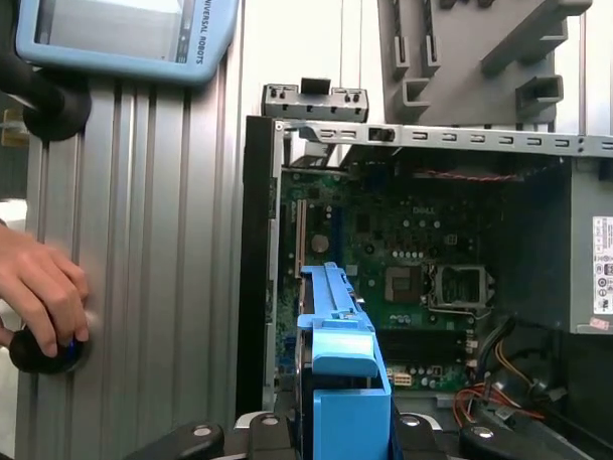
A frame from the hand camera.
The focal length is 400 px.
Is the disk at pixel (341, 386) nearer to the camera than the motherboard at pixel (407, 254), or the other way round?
disk

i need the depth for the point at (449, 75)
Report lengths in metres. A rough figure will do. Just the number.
0.47

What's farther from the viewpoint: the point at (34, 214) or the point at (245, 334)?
point at (34, 214)

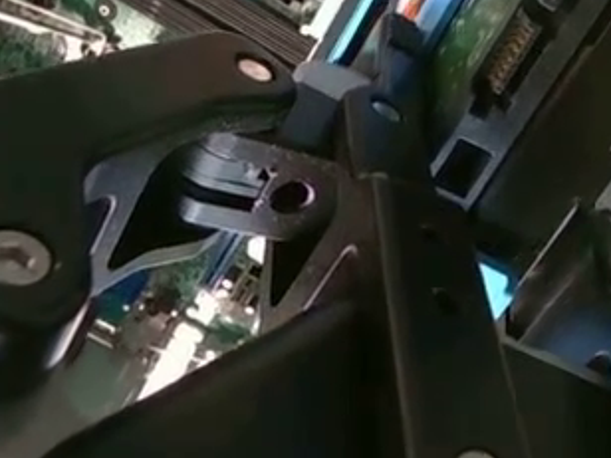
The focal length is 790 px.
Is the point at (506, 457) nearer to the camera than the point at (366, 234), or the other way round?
point at (506, 457)

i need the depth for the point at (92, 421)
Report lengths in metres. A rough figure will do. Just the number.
0.08

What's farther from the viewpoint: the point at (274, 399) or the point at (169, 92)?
point at (169, 92)

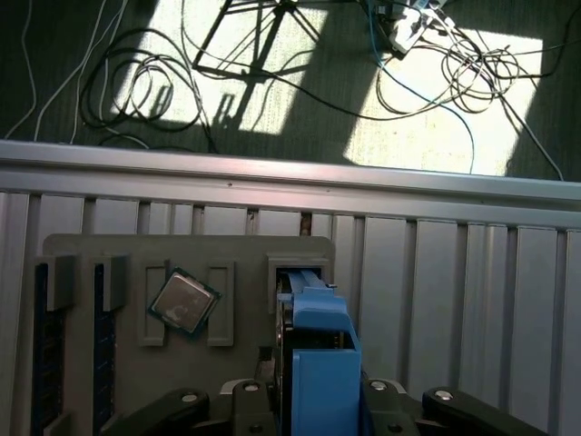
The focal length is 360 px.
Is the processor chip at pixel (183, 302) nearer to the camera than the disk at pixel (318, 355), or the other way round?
disk

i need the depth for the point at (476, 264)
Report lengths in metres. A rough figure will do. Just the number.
0.27

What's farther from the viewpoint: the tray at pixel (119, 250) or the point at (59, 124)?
point at (59, 124)

